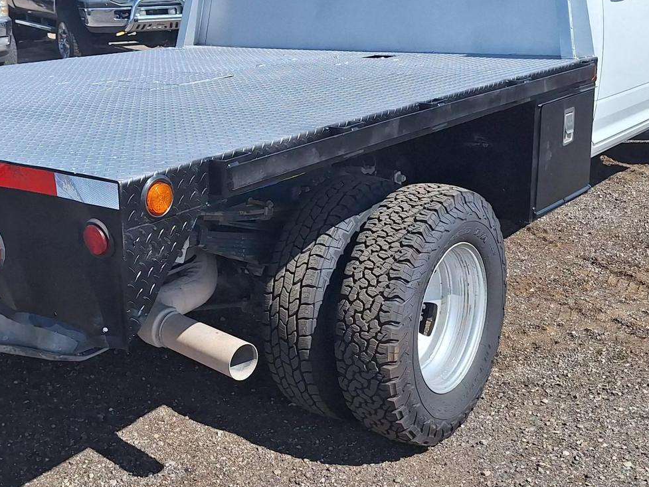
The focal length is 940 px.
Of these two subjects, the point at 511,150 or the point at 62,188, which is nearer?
the point at 62,188

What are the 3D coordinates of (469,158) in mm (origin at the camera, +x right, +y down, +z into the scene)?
(579, -345, 3835)

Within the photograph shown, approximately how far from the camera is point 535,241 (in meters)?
5.38

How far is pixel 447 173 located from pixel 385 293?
121 cm

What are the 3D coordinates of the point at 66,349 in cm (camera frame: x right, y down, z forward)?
(-71, 29, 256)

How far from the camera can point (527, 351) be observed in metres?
4.00

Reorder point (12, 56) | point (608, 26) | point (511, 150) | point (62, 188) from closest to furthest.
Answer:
point (62, 188)
point (511, 150)
point (608, 26)
point (12, 56)

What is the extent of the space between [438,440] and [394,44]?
2.16 m

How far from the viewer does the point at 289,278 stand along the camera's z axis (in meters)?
2.86

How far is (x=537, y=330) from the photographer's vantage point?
4.21 meters

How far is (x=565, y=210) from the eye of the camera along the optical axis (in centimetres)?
596

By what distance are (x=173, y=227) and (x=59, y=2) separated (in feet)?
35.5

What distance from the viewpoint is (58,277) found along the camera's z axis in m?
2.09

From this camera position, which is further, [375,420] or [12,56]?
[12,56]

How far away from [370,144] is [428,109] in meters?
0.31

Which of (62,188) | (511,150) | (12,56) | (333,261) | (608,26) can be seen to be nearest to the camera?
(62,188)

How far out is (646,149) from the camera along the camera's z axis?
749 cm

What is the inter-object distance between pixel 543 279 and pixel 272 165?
279cm

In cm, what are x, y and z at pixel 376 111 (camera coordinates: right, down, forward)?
(15, -39, 275)

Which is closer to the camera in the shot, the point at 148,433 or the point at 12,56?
the point at 148,433

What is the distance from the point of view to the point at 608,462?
10.5 feet

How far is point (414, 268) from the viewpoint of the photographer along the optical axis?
9.47 feet

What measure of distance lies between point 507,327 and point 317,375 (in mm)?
1521
